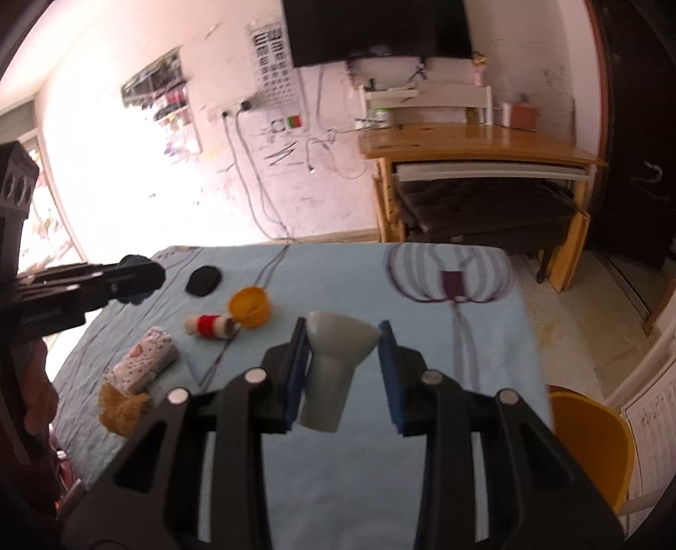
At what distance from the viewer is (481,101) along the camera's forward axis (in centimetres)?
108.2

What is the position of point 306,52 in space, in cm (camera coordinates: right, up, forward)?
(-18.6, 109.4, 98.5)

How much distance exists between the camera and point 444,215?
2.911ft

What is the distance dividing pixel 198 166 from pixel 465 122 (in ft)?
5.460

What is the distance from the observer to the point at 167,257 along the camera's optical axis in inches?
15.11

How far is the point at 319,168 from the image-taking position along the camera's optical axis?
4.664 ft

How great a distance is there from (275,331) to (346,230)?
1472mm

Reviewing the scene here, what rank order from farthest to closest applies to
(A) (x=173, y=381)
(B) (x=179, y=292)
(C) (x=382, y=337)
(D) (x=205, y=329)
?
(B) (x=179, y=292)
(D) (x=205, y=329)
(A) (x=173, y=381)
(C) (x=382, y=337)

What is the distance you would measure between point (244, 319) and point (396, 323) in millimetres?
136

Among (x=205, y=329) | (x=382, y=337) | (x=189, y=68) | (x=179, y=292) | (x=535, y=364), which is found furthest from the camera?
(x=189, y=68)

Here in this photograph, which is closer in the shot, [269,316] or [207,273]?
[269,316]

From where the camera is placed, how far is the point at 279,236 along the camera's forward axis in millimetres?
1708

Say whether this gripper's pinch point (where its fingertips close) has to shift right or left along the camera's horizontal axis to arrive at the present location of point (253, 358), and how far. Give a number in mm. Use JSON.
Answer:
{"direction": "left", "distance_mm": 78}

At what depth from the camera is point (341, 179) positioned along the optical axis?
1450mm

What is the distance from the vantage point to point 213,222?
166.1 cm

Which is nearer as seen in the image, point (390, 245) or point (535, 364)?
point (535, 364)

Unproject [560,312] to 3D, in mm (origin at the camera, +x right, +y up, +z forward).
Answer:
(1100, -230, 955)

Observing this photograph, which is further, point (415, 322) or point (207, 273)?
point (207, 273)

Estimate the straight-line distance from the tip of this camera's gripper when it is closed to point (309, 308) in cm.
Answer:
12.1

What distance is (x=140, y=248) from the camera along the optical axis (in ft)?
5.988

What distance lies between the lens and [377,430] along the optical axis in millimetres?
144

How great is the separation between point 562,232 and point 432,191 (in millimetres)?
702

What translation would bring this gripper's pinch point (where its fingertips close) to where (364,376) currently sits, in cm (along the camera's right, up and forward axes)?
(1.5, -4.4, 5.1)

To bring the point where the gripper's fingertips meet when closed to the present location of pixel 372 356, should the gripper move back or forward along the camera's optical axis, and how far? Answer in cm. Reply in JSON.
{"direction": "forward", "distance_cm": 6.4}

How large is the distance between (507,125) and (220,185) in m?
1.777

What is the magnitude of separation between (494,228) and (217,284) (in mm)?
953

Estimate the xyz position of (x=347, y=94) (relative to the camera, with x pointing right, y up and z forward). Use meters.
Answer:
(0.024, 0.909, 1.156)
